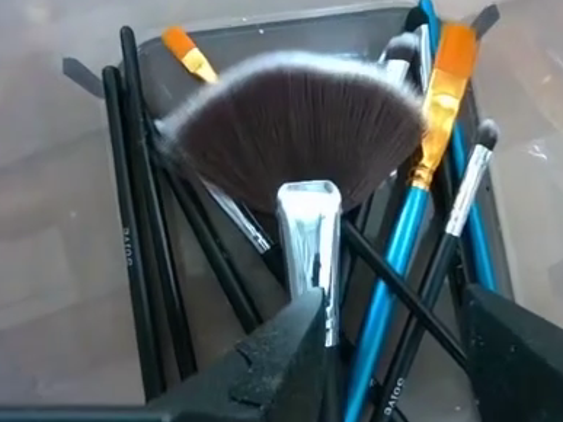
Query: Which one is more distant from the lens: the spot at pixel [40, 395] or the spot at pixel [512, 329]?
Result: The spot at pixel [40, 395]
Query: Which is farther away in this picture, the spot at pixel [181, 95] or the fan brush at [288, 140]?
Result: The spot at pixel [181, 95]
Query: Checking: how far is the spot at pixel [409, 224] from my camera right now?
Result: 131 mm
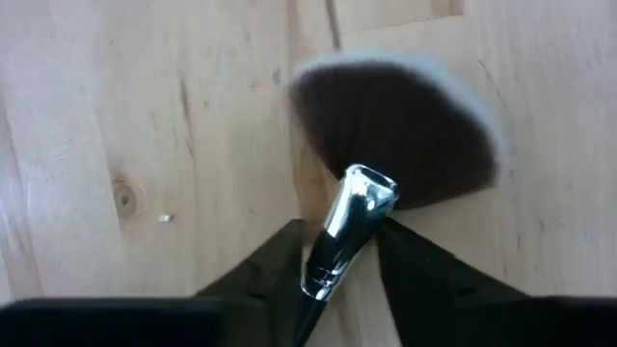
Query: Checking: how far is the stubby black brush at [386, 145] from my camera right now?
Result: 93 mm
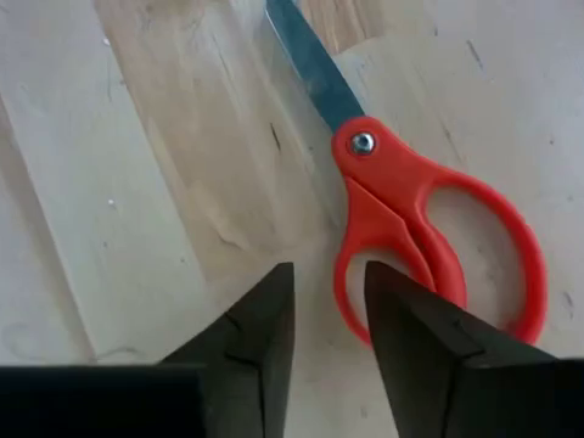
Query: Checking: how far is the spot at pixel [397, 28] from my camera right now?
Result: 121 mm
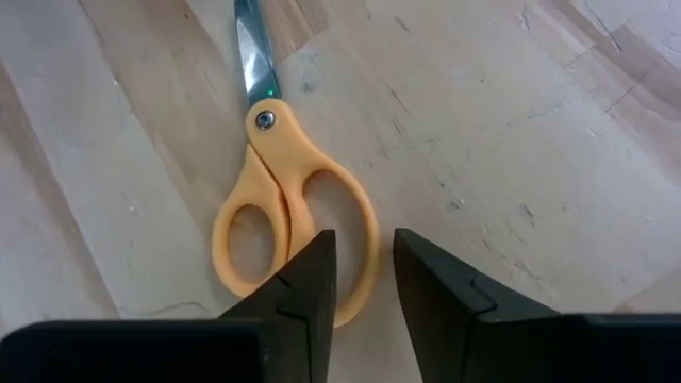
Query: Checking: how far is the flat orange-handled steel scissors at [287, 202] from my camera right now?
Result: 120 mm
